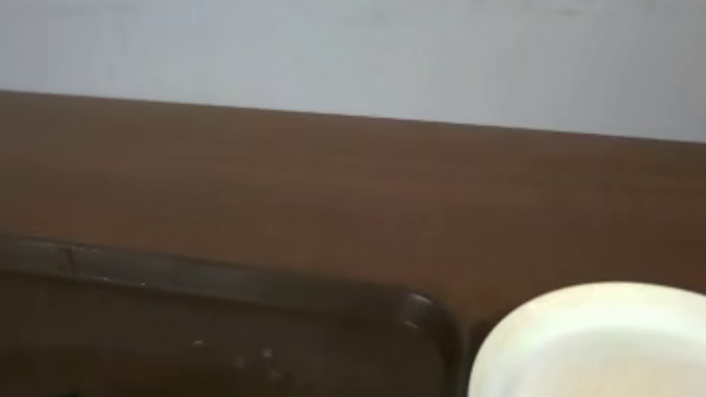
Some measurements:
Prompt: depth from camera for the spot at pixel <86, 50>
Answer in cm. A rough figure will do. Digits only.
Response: 66

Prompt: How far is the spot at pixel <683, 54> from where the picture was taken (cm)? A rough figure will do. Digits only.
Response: 57

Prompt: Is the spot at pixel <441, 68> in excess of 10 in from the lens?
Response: Yep.

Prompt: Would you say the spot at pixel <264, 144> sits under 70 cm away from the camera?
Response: Yep.

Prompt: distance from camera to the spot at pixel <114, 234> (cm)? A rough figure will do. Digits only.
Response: 45

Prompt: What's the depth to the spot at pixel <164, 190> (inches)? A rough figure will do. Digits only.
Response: 20

